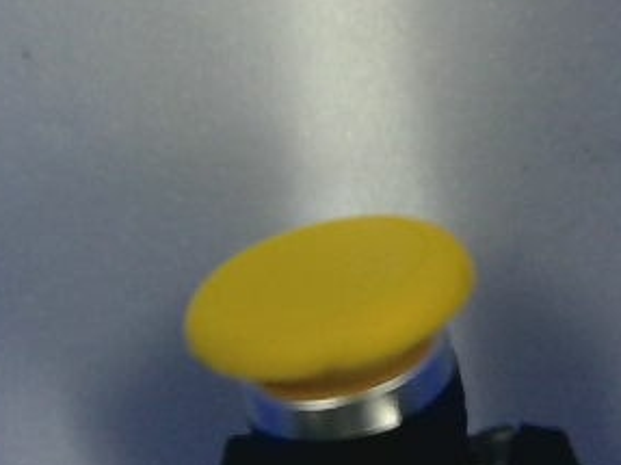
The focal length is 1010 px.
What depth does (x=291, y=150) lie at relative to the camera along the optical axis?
0.540 ft

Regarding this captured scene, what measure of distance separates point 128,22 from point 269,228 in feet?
0.135

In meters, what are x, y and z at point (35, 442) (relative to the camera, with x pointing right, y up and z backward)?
(-0.049, -0.037, -0.184)

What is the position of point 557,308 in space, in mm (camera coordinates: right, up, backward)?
(42, -13, -175)

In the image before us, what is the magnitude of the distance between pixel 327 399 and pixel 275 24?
59 mm

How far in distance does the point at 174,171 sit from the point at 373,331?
0.047 meters

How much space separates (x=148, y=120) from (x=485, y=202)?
0.057m

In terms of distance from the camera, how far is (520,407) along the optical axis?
182 millimetres

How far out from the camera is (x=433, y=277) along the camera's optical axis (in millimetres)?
144

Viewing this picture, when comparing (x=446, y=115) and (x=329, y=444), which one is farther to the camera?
(x=446, y=115)

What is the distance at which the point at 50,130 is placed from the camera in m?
0.163

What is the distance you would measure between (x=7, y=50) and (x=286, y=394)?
0.070m

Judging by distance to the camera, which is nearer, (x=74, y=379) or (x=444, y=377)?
(x=444, y=377)

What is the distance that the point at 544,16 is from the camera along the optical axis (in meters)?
0.156

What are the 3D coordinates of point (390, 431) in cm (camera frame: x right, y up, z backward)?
(1.1, -2.7, -14.0)

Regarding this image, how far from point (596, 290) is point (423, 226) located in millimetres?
38

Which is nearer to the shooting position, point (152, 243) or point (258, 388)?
point (258, 388)

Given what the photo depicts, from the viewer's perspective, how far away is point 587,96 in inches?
6.35

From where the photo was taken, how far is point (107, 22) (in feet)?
0.513

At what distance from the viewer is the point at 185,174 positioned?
16.6 centimetres

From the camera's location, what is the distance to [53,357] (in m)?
0.178
